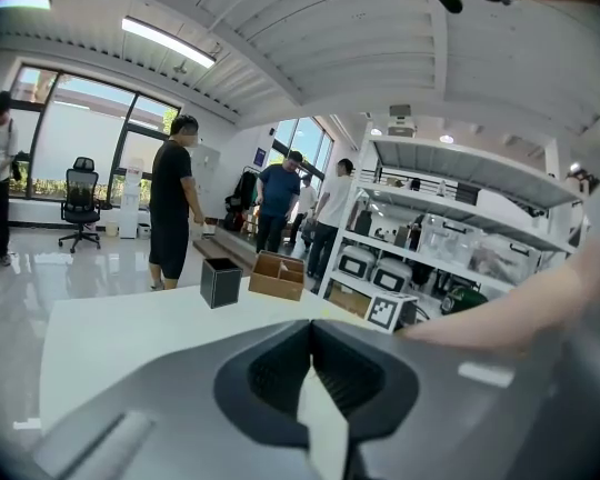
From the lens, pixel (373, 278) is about 1260 mm away.
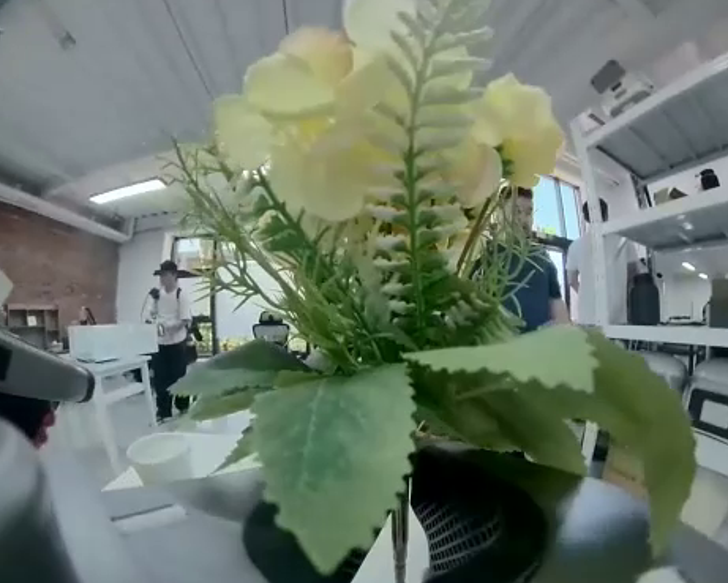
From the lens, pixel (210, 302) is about 3844 mm away.
